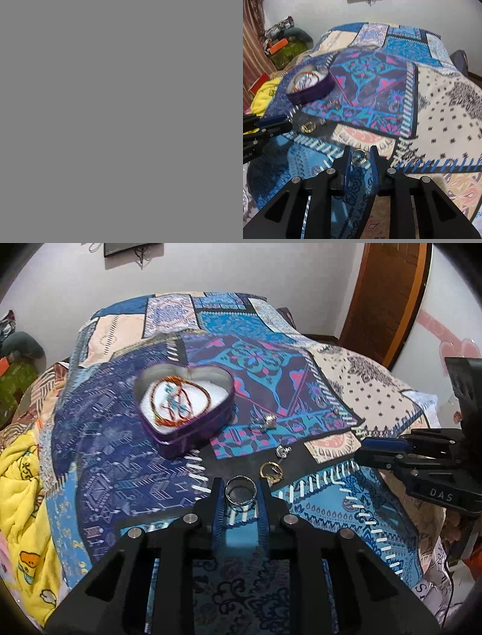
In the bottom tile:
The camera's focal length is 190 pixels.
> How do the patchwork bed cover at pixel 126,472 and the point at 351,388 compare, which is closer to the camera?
the patchwork bed cover at pixel 126,472
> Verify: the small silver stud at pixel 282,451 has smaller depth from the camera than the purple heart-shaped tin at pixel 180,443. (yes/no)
no
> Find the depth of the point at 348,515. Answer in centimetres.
roughly 12.5 centimetres
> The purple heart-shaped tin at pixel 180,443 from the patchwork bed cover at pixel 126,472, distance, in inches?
roughly 2.2 inches
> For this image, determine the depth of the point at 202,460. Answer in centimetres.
roughly 15.4 centimetres
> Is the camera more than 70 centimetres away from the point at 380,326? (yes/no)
yes
